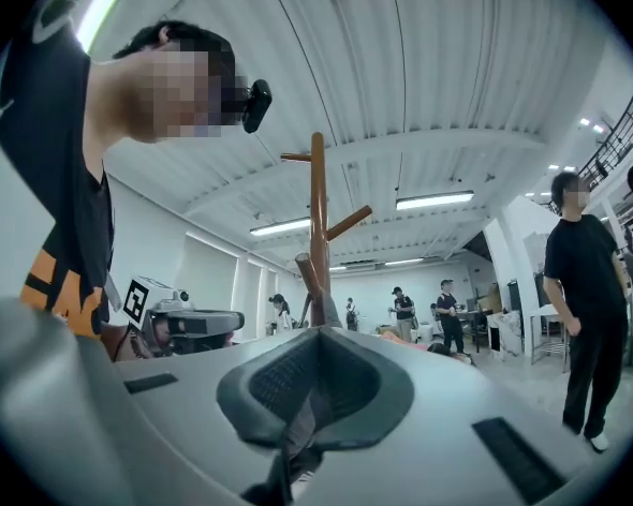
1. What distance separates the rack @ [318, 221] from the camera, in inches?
About 11.1 in
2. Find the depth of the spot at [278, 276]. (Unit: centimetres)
About 506.2 cm
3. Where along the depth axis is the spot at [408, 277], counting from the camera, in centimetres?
About 465.2 cm
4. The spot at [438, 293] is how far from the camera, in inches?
About 171.5 in
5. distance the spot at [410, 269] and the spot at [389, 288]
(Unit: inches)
About 36.0 in
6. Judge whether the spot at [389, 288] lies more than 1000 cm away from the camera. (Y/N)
N
